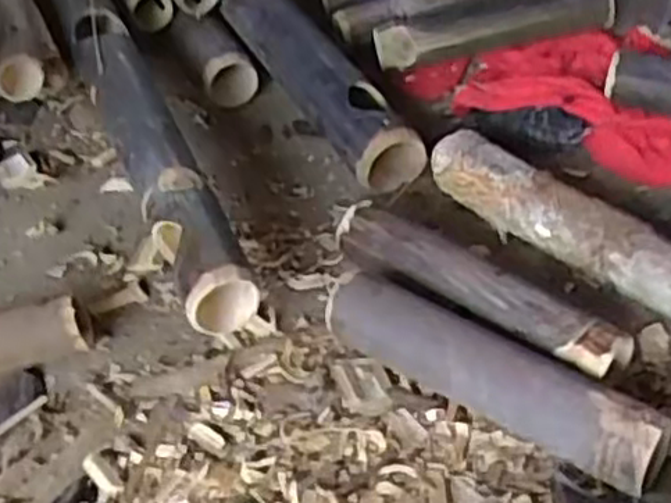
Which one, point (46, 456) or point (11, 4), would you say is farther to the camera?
point (11, 4)

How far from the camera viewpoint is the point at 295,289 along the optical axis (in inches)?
32.08

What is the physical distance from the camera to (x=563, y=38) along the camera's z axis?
100.1 centimetres

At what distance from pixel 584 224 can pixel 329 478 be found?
291 mm

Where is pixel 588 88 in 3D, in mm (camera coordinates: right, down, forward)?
(253, -163, 907)

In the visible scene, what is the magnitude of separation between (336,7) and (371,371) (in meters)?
0.539

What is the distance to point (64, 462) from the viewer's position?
69.0 cm

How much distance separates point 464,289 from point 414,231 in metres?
0.077

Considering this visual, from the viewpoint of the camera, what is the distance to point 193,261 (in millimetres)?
714

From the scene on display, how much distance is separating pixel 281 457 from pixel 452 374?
0.456 ft

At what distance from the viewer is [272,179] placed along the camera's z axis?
0.931m

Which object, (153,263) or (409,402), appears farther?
(153,263)

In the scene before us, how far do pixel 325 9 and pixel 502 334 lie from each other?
59.4 cm

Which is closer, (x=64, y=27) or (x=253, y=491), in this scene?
(x=253, y=491)

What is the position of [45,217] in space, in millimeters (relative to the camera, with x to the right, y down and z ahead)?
(-286, -34, 911)

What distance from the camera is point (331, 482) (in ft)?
2.164

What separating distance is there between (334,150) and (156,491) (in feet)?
1.296

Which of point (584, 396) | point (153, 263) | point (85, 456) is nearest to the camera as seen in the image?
point (584, 396)

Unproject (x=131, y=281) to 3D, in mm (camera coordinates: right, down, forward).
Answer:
(-185, 27, 836)

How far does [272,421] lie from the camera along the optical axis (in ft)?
2.277

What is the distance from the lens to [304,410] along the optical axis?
2.301ft

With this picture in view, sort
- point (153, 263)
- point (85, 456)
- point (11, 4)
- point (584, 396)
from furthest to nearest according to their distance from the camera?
1. point (11, 4)
2. point (153, 263)
3. point (85, 456)
4. point (584, 396)

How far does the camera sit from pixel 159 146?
81.5cm
